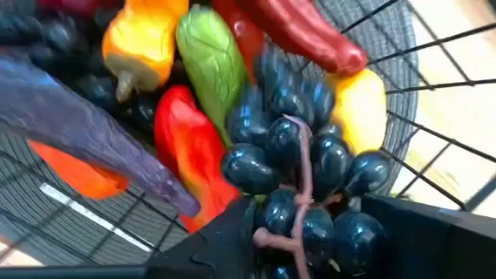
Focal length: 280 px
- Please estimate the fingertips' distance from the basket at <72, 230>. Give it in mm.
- Roughly 235 mm
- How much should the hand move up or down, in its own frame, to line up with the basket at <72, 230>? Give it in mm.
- Down: 87 mm
